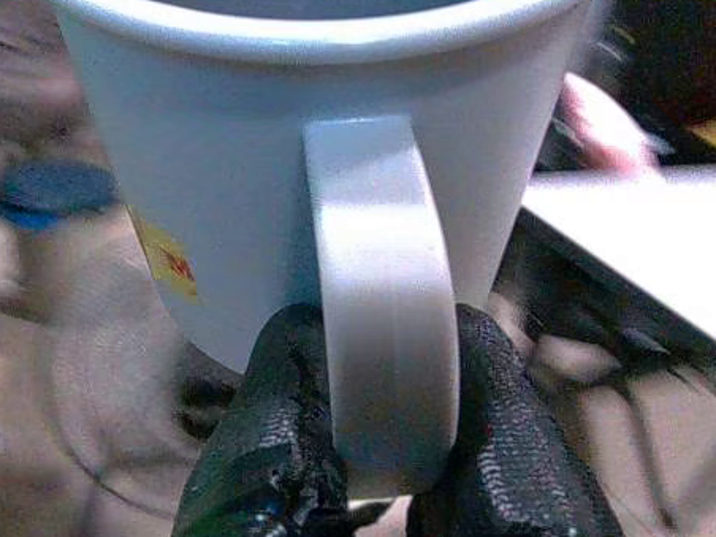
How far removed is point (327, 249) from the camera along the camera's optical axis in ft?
0.205

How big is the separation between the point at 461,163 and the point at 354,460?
0.041 meters

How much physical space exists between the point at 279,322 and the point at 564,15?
0.052 meters

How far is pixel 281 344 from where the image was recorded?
0.263 ft

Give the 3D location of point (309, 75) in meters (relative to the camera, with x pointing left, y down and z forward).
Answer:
(0.005, -0.020, 0.068)

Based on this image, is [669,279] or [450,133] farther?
[669,279]

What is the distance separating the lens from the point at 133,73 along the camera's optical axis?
7.5cm

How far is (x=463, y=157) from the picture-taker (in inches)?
3.33

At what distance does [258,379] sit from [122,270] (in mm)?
726

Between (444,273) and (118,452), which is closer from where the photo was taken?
(444,273)

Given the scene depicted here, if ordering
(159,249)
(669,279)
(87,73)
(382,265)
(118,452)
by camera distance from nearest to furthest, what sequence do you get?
(382,265) < (87,73) < (159,249) < (669,279) < (118,452)

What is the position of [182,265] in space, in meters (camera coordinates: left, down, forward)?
(0.029, 0.000, 0.107)

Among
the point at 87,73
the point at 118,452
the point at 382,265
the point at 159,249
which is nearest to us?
the point at 382,265

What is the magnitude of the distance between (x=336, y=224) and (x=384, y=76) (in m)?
0.017

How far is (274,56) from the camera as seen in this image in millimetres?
65

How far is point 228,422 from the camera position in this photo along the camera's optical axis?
2.77 inches

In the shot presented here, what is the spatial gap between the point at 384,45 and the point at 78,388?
0.818 meters

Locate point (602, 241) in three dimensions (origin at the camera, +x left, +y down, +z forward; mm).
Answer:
(-191, -21, 516)

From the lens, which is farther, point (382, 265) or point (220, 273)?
point (220, 273)

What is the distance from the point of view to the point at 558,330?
77.2cm

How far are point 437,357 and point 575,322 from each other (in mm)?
682

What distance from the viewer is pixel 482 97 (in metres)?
0.077

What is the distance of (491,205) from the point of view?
101mm
